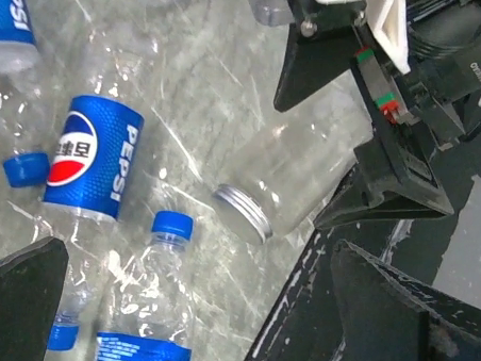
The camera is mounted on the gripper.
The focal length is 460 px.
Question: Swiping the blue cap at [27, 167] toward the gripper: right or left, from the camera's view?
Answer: Right.

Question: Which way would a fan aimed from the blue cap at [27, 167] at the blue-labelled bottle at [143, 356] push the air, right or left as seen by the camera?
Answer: Right.

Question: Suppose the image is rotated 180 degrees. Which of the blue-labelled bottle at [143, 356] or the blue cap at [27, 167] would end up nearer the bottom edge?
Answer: The blue cap.

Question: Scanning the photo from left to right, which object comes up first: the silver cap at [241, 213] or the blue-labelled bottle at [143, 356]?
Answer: The blue-labelled bottle.

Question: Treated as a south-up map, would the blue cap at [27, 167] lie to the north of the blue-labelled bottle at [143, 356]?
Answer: No.

